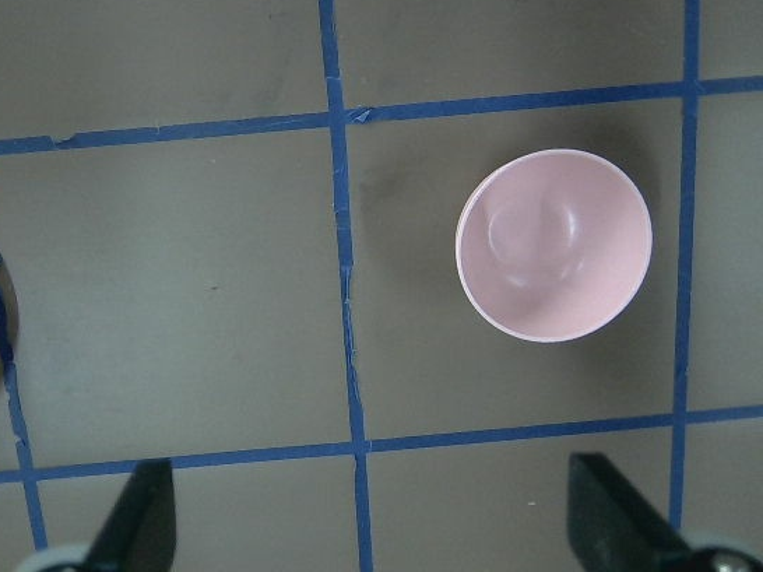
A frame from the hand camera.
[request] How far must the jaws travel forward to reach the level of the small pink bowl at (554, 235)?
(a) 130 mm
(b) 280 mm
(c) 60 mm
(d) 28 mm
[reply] (b) 280 mm
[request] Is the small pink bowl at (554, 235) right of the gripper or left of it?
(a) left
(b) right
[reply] (b) right
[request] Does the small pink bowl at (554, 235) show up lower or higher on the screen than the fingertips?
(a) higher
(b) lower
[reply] (a) higher
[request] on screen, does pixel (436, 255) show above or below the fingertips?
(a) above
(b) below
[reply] (a) above
